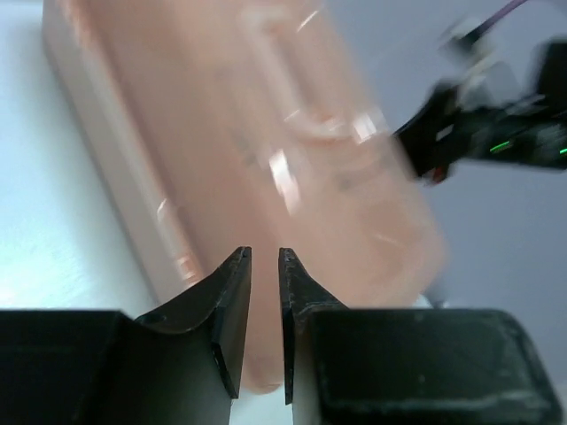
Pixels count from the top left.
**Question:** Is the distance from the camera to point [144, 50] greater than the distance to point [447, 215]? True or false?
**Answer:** False.

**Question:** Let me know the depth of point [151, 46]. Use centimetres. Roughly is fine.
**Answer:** 26 centimeters.

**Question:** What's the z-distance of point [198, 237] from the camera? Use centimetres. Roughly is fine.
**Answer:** 26 centimeters.

